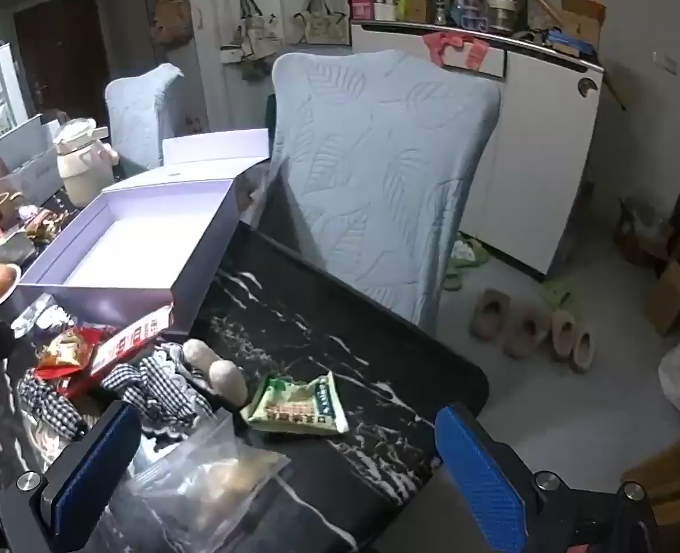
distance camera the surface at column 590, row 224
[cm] 193.7 centimetres.
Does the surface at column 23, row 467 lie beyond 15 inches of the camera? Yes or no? No.
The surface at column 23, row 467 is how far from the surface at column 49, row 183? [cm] 67.9 centimetres.
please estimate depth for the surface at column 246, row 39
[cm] 174.5 centimetres.
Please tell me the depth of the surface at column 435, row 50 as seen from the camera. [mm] 1233 millimetres.
